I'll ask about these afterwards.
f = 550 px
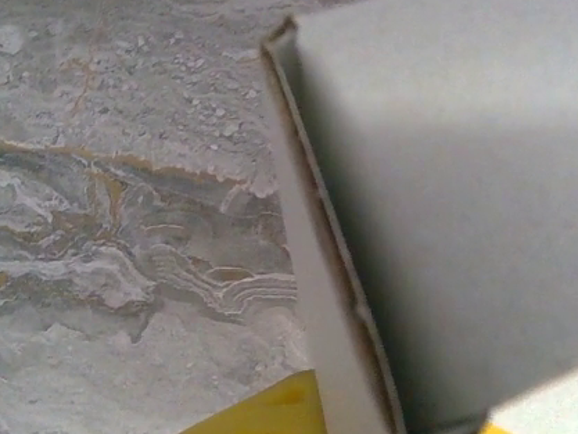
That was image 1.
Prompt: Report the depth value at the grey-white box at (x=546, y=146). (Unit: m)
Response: The grey-white box at (x=546, y=146) lies at roughly 0.052 metres from the camera.

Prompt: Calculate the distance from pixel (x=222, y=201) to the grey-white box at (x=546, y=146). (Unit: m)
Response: The 3D distance between pixel (x=222, y=201) and the grey-white box at (x=546, y=146) comes to 0.168 metres.

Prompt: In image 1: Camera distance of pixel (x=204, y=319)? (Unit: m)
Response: The range from the camera to pixel (x=204, y=319) is 0.213 metres.

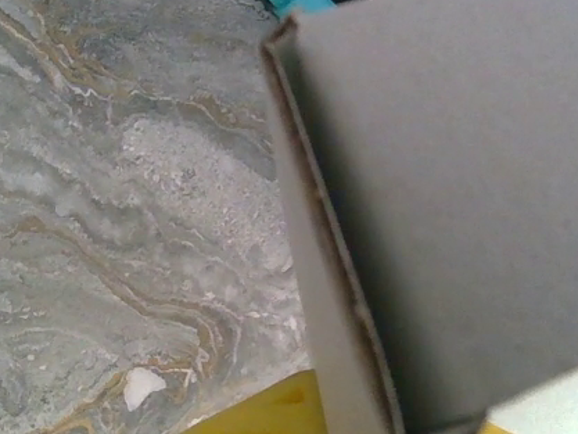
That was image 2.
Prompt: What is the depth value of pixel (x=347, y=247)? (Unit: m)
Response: The camera sees pixel (x=347, y=247) at a depth of 0.056 metres.

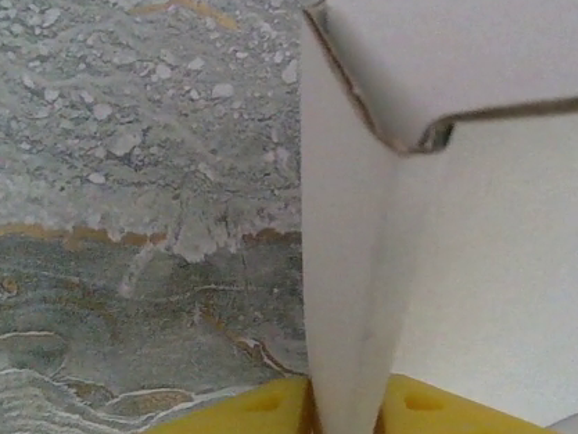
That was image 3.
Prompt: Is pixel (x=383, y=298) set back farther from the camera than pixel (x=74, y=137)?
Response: no

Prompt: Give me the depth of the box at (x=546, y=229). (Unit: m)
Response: Measured from the camera, the box at (x=546, y=229) is 0.118 metres away.

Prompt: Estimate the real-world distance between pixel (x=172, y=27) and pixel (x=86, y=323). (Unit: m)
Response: A straight line from pixel (x=172, y=27) to pixel (x=86, y=323) would be 0.064 metres long.

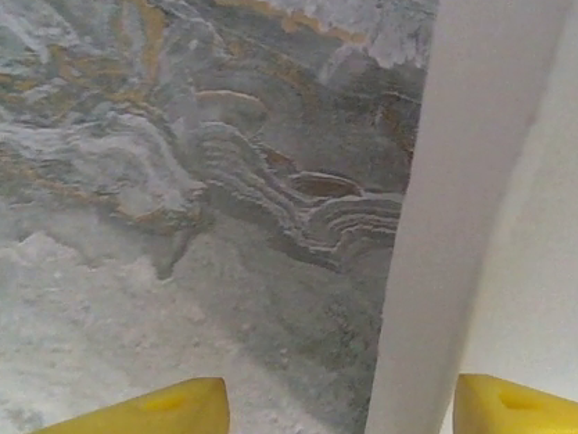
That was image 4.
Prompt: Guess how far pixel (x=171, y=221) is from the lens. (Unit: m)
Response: By my estimate, pixel (x=171, y=221) is 0.126 metres from the camera.

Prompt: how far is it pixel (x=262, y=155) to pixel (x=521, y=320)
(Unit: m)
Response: The distance separating pixel (x=262, y=155) and pixel (x=521, y=320) is roughly 0.075 metres.

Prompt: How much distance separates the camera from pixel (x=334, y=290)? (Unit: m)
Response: Pixel (x=334, y=290) appears at a camera distance of 0.131 metres.

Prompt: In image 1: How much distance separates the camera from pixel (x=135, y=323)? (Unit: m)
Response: The distance from the camera to pixel (x=135, y=323) comes out to 0.209 metres.

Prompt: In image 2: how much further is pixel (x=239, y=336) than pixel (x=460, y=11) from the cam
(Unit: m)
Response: Behind pixel (x=460, y=11), at a greater camera distance, sits pixel (x=239, y=336), by 0.246 metres.

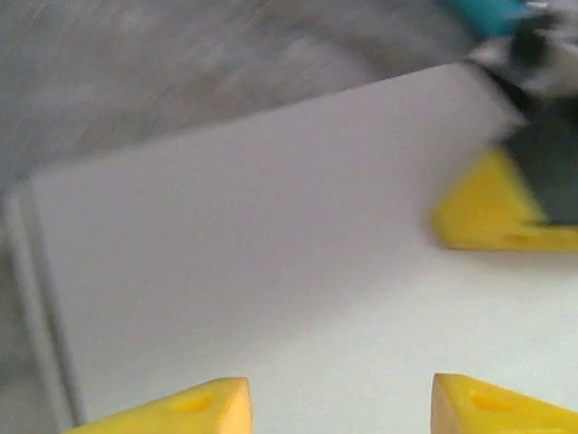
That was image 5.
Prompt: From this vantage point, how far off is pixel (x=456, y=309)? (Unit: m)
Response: The estimated depth of pixel (x=456, y=309) from the camera is 0.200 metres.

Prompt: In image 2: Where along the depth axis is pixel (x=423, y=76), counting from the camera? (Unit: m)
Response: From the lens, pixel (x=423, y=76) is about 0.062 metres away.

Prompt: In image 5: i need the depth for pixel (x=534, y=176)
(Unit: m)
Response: The distance between the lens and pixel (x=534, y=176) is 0.191 metres.

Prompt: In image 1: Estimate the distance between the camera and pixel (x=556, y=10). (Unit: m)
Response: From where the picture was taken, pixel (x=556, y=10) is about 0.059 metres away.

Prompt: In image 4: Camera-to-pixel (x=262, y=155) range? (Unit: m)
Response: The camera sees pixel (x=262, y=155) at a depth of 0.127 metres.

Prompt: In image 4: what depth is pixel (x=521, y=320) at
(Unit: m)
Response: The estimated depth of pixel (x=521, y=320) from the camera is 0.130 metres.

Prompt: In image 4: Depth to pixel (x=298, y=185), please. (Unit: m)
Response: The z-distance from the camera to pixel (x=298, y=185) is 0.128 metres.

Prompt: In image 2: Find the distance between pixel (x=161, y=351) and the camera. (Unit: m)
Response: Along the camera's viewing axis, pixel (x=161, y=351) is 0.276 metres out.

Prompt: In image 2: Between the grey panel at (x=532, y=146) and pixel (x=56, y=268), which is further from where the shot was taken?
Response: Comparing the grey panel at (x=532, y=146) and pixel (x=56, y=268), the more distant object is pixel (x=56, y=268).

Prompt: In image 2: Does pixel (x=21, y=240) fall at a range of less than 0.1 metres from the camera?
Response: no

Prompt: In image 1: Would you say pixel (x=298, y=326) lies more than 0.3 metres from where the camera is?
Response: no

